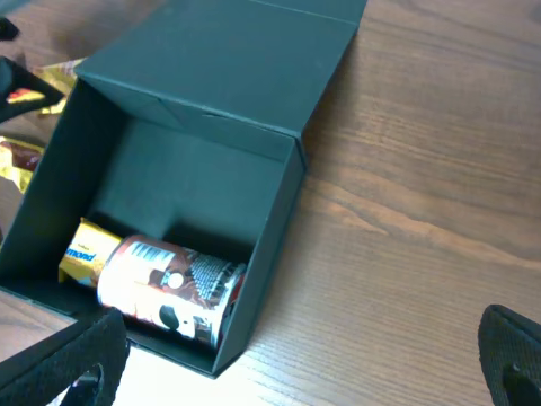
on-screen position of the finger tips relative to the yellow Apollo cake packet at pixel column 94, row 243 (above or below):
Below.
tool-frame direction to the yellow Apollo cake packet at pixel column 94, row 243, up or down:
Down.
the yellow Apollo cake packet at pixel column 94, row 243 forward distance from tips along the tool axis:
8.1 in.
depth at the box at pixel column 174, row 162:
14.3 in.
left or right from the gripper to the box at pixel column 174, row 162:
Left.
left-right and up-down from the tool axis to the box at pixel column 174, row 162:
4.9 in left, then 1.8 in down.
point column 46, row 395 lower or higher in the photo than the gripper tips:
Lower.
